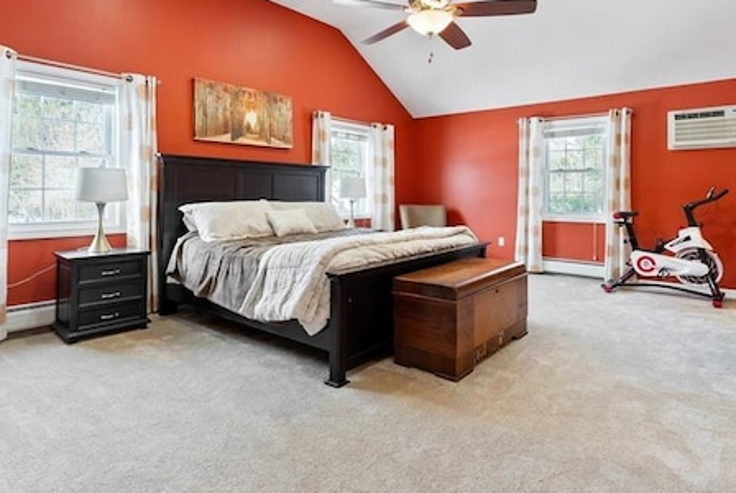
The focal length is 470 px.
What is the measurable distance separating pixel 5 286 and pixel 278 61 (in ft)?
11.7

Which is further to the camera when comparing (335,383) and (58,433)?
(335,383)

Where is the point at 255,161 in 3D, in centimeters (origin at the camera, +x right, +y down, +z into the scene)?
(-124, -95, 512)

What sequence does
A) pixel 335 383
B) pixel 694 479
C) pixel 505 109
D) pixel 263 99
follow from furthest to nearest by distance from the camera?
pixel 505 109, pixel 263 99, pixel 335 383, pixel 694 479

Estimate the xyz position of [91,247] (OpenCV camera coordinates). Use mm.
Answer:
(-2322, -5, 3954)

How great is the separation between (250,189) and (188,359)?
2.25 metres

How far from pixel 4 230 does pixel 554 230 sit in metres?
6.20

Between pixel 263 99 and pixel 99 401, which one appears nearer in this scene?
pixel 99 401

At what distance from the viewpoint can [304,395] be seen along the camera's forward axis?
8.99ft

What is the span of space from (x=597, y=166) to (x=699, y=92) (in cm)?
141

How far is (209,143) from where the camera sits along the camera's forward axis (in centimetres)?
490

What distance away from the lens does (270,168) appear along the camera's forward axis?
5.25m

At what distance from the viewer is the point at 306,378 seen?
298 cm

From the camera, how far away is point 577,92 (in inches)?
238

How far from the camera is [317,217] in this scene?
5013 millimetres

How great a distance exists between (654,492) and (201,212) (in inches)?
147

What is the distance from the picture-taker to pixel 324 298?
2.90 metres

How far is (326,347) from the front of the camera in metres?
2.96

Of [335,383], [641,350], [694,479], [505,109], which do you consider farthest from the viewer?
[505,109]

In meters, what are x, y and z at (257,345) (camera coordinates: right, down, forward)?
(-0.84, 0.74, 3.61)

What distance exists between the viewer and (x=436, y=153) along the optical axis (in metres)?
7.66

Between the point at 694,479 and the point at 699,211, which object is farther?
the point at 699,211

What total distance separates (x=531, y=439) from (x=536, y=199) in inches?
188
